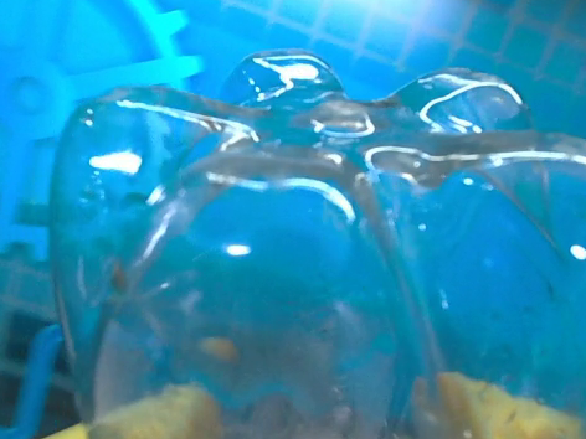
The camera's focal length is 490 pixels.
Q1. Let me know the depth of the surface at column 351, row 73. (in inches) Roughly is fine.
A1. 16

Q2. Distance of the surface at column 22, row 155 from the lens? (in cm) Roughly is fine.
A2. 42

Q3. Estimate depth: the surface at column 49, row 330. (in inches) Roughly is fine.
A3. 18

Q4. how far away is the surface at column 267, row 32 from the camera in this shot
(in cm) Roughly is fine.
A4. 40

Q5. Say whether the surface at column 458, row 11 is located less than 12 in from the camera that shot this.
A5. No

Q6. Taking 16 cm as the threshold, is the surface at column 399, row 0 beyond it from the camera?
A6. Yes

